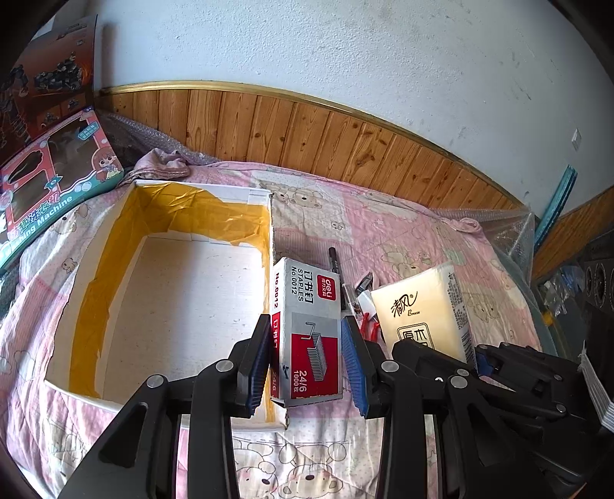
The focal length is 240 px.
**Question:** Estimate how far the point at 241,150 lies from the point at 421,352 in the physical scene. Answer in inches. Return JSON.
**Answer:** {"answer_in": 24.4}

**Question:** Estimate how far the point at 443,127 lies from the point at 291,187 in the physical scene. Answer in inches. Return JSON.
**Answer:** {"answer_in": 18.8}

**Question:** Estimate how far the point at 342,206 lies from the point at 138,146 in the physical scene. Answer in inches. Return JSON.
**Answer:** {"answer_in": 23.5}

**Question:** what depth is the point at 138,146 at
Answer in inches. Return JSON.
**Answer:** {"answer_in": 18.7}

